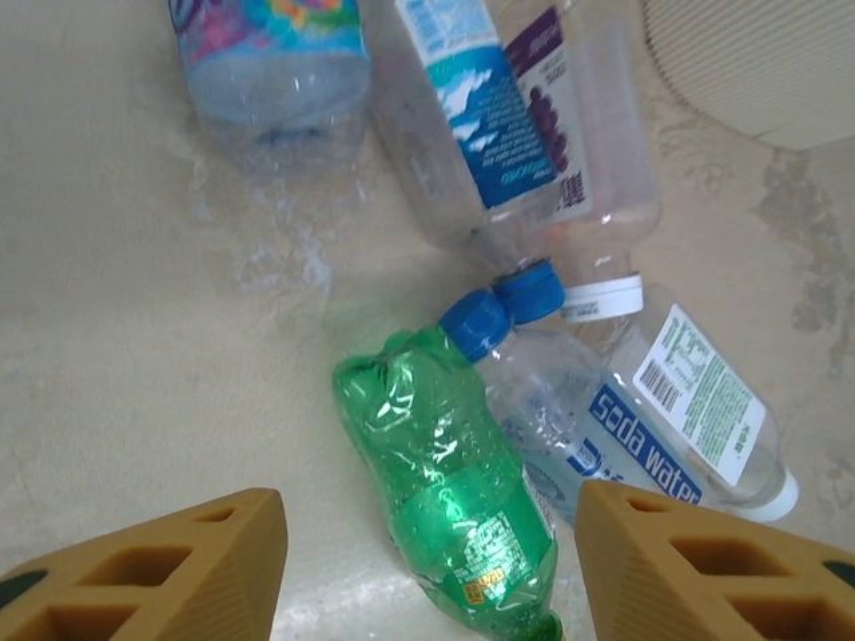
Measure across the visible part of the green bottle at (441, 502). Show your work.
Physical size: about 5.7 cm
Edges: (389, 527), (523, 465)
Size in pixels = sqrt((523 - 389)^2 + (527 - 465)^2) = 148 px
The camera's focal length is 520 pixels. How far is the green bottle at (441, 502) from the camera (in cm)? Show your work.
Depth = focal length * physical size / size in pixels = 520 * 5.7 / 148 = 20.0 cm
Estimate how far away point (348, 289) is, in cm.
23.7
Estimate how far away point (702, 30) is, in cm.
30.8
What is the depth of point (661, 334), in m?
0.260
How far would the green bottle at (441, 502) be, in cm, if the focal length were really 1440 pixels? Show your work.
Depth = focal length * physical size / size in pixels = 1440 * 5.7 / 148 = 55.5 cm
